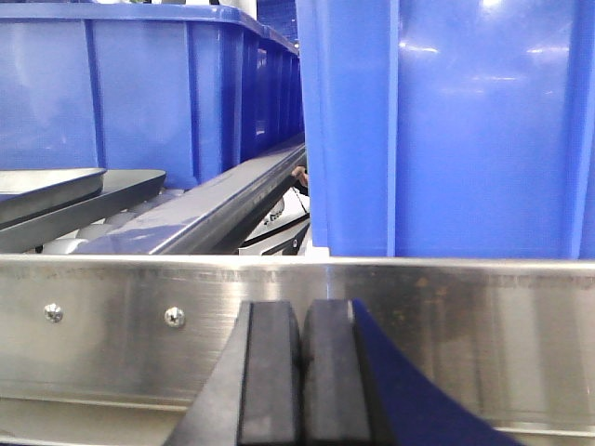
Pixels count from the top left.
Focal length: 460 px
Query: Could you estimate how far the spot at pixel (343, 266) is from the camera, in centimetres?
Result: 19.7 centimetres
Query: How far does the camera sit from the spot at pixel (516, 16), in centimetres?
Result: 17.9 centimetres
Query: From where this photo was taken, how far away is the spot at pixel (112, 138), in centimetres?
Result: 45.1 centimetres
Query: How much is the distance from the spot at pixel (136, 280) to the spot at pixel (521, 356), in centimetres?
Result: 16.3 centimetres
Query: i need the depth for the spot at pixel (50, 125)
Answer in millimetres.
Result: 454 millimetres
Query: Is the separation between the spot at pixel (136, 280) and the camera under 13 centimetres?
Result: no
